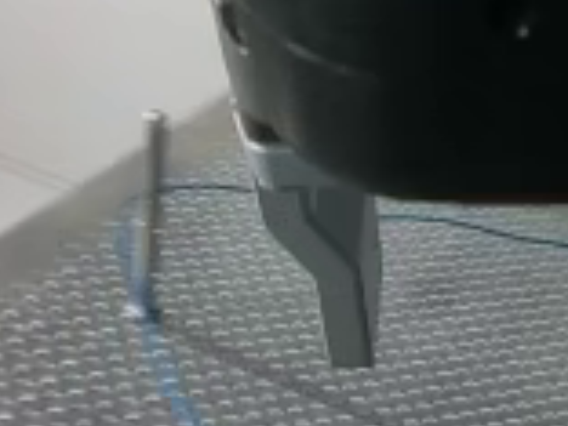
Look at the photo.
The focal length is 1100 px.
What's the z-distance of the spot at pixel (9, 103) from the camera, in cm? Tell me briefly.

Seen from the camera, the spot at pixel (9, 103) lies at a depth of 210.0 cm.

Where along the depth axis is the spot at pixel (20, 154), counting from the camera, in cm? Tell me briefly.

Along the camera's viewing axis, the spot at pixel (20, 154) is 214.9 cm out.

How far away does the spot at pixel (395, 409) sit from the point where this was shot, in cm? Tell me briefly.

The camera sees the spot at pixel (395, 409) at a depth of 73.1 cm.

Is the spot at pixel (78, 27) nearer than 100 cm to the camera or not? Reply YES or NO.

NO

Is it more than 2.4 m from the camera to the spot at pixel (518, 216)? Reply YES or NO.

NO

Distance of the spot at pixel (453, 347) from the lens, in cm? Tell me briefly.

The camera is separated from the spot at pixel (453, 347) by 79.1 cm.

